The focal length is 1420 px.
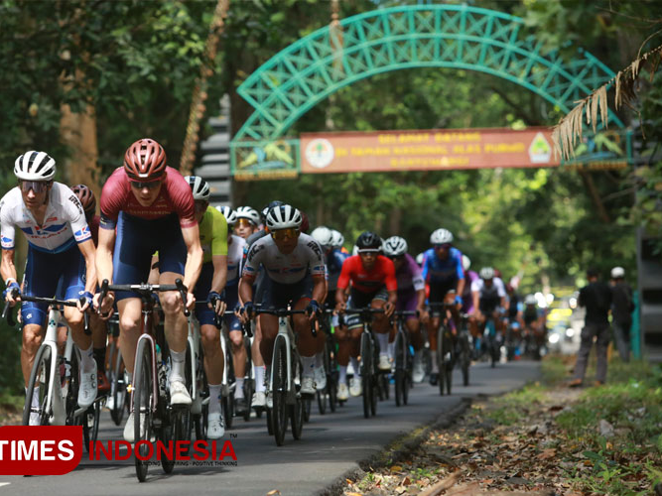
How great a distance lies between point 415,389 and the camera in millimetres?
21546

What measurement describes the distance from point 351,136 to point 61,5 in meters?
11.3

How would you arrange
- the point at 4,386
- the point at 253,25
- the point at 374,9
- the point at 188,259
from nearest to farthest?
the point at 188,259 → the point at 4,386 → the point at 253,25 → the point at 374,9

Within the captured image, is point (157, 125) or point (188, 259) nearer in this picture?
point (188, 259)

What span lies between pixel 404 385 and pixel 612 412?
2874mm

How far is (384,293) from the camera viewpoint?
1619cm

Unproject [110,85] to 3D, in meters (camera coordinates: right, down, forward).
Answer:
(-2.90, -2.13, 18.63)

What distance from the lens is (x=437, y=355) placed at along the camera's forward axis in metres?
18.8

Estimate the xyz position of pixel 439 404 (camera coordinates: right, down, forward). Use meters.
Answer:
(1.30, 1.87, 16.97)

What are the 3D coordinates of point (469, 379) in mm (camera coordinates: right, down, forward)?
(2398, 2270, 24437)

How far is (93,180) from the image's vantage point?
23.5 m

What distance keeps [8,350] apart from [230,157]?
466 inches

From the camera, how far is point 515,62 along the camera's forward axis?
2878cm

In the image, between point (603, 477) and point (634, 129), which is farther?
point (634, 129)

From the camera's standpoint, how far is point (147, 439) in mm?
8641

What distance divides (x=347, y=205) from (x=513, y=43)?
11.6m

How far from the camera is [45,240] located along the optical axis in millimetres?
10188

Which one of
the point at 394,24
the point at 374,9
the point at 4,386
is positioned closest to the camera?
the point at 4,386

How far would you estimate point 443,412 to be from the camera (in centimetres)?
1557

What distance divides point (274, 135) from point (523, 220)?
10308 millimetres

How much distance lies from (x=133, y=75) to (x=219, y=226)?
8746 mm

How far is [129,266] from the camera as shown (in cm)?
942

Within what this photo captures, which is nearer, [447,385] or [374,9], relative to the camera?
[447,385]
